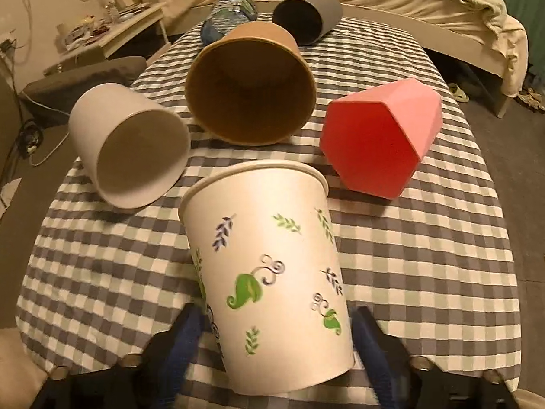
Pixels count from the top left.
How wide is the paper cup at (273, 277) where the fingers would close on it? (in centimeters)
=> 5.6 centimeters
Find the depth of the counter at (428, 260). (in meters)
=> 0.148 meters
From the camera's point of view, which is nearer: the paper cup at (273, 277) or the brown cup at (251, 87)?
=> the paper cup
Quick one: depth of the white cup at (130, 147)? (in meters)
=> 0.182 meters
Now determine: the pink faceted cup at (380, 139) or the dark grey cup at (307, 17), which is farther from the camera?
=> the dark grey cup
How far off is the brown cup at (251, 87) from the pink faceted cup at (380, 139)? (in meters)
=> 0.143 meters
